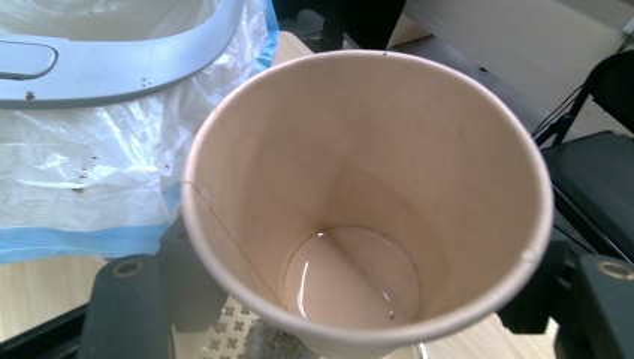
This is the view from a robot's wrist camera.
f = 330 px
Please report the distance between the lens and the point at column 589, row 223. (Unit: centimeters) Just the number.
78.0
Work out how far the point at column 588, row 54 is from the camera's viewpoint. (Unit: centimeters) Just the number.
117.0
The point at column 524, row 316 is it farther from camera than the point at column 260, row 331?
no
Find the depth of the point at column 115, row 196. (Unit: centimeters) Just the number.
16.1
Give the depth of the point at column 66, row 186 relative to the camera. (Unit: centimeters) Just the number.
15.9
